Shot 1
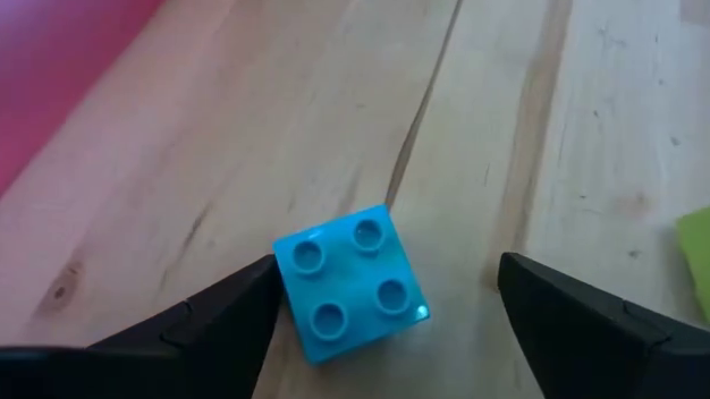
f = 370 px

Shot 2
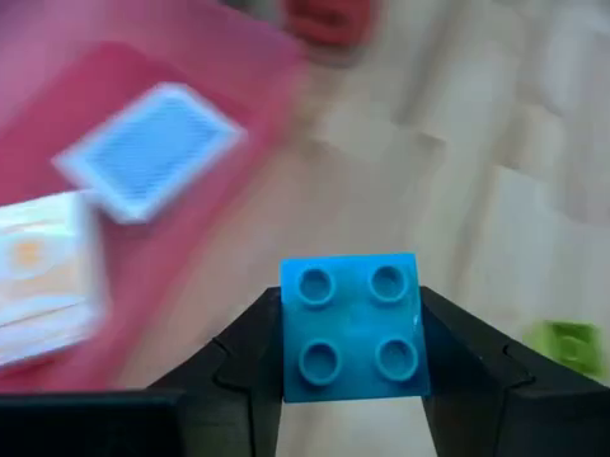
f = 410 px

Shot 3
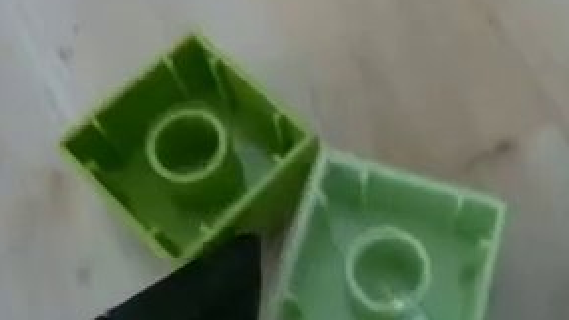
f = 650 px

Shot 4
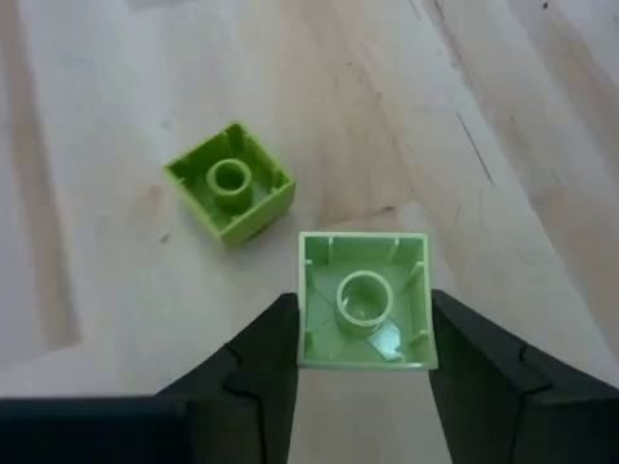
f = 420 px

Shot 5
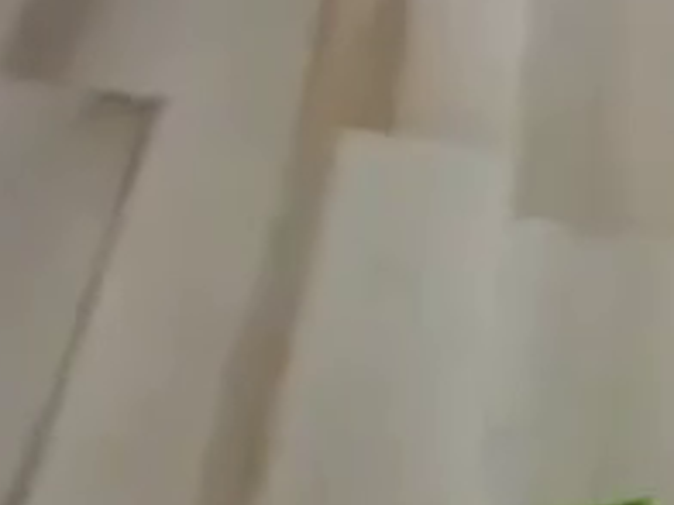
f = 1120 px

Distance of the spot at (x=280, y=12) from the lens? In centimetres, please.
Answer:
Close to 30.8 cm.
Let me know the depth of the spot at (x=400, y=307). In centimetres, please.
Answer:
It's about 24.8 cm away.
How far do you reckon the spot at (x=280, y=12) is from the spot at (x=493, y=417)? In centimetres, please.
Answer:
My estimate is 13.3 cm.
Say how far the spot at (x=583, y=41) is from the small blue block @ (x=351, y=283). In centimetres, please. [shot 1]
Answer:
13.6 cm
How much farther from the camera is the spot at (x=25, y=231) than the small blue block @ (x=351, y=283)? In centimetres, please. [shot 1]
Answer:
Estimated 2.3 cm.
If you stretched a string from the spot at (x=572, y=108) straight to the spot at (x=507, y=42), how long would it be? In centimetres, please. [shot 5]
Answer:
It's about 2.8 cm.
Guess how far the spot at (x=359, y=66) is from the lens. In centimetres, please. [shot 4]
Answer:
That's 18.8 cm.
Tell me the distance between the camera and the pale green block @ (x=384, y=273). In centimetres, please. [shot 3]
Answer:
Looks like 9.9 cm.
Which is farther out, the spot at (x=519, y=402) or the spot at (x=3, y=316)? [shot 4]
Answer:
The spot at (x=3, y=316) lies farther out.
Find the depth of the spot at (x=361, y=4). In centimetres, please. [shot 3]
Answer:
14.4 cm from the camera.
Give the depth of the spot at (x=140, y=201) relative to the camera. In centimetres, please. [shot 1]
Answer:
Its depth is about 11.7 cm.
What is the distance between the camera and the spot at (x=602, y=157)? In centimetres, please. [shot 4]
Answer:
The depth is 18.1 cm.
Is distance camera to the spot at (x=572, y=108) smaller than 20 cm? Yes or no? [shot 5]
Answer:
no
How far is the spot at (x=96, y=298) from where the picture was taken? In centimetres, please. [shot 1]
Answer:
10.6 cm.
